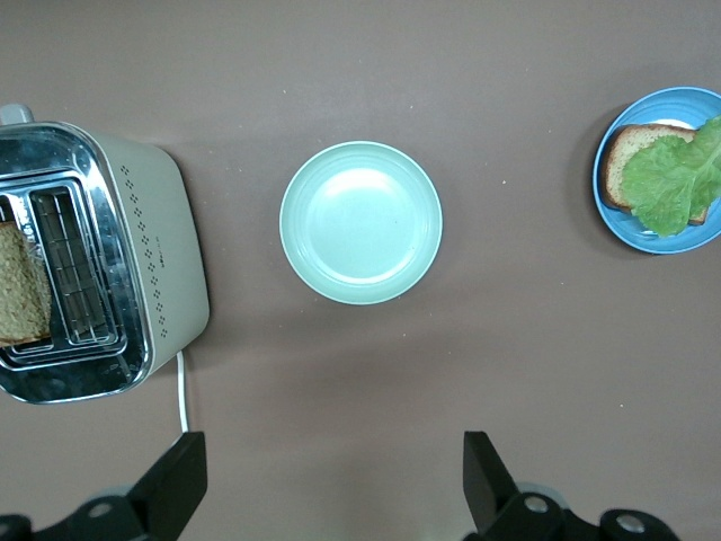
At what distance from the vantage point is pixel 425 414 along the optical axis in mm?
606

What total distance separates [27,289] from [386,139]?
0.41m

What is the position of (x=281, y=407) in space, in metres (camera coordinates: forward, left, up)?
(0.602, 0.115, -0.182)

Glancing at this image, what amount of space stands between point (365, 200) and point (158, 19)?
0.33m

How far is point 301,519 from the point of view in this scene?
63.2 cm

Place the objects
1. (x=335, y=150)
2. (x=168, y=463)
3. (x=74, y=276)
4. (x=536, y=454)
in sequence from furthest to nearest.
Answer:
1. (x=536, y=454)
2. (x=335, y=150)
3. (x=74, y=276)
4. (x=168, y=463)

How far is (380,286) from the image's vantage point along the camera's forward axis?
1.838 ft

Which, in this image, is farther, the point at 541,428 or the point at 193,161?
the point at 541,428

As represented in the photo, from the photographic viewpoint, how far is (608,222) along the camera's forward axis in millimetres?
536

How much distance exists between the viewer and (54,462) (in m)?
0.61

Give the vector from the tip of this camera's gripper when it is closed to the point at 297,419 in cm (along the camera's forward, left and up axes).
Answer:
(44.1, 8.1, -13.8)

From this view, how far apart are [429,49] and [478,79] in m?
0.07

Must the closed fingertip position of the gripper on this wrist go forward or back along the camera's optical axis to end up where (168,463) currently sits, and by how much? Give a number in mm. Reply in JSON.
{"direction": "back", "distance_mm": 39}

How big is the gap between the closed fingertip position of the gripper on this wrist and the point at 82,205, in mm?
333

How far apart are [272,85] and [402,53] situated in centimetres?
16.3

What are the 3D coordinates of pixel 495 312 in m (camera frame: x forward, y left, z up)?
(0.582, -0.175, -0.050)

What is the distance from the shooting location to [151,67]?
525 millimetres

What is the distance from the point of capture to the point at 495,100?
1.758 ft

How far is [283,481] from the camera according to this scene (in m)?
0.62

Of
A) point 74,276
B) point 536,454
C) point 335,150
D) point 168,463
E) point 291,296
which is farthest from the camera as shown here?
point 536,454

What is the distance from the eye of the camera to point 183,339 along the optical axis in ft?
1.59

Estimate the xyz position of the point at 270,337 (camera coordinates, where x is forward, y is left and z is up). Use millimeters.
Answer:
(585, 125, -83)

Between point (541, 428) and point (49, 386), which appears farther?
point (541, 428)

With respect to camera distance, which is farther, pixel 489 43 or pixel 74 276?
pixel 489 43

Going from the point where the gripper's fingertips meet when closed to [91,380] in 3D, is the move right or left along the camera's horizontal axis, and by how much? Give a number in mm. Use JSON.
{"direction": "left", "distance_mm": 241}

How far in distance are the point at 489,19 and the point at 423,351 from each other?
421 mm

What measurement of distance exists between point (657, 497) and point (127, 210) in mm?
784
